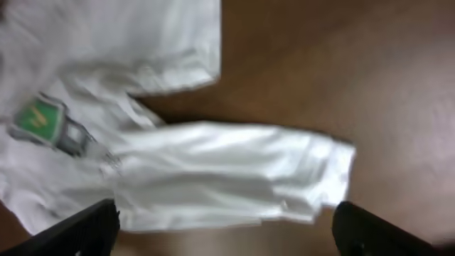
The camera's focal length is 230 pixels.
**What's the approach distance from the fingertips to the white fabric at (206, 174)?**
21.1 centimetres.

**Would a move to the left bring the gripper in line with the white fabric at (206, 174)? Write 1 for yes and 0 for no.**
1

